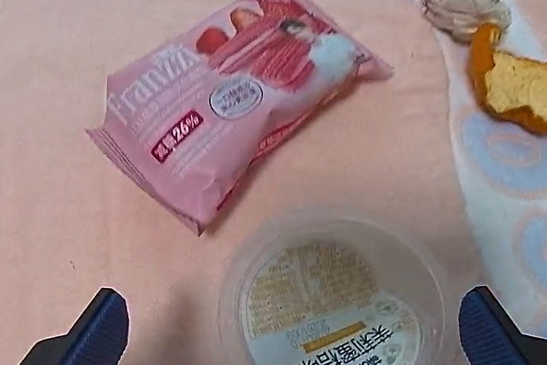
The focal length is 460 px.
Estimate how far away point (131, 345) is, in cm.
14.4
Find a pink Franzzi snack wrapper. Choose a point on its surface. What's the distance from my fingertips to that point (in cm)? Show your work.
Where the fingertips would meet: pixel (289, 288), depth ≈ 13.1 cm
Pink Franzzi snack wrapper: pixel (198, 110), depth ≈ 16.4 cm
Forward = object depth - fingertip depth = 16.4 - 13.1 = 3.3 cm
Right of the fingertips ≈ -3.3 cm
Down from the fingertips ≈ -5.6 cm
Straight-line distance = √(forward² + right² + down²) = √(3.3² + (-3.3)² + (-5.6)²) = 7.3 cm
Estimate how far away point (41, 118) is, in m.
0.193
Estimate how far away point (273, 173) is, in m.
0.186
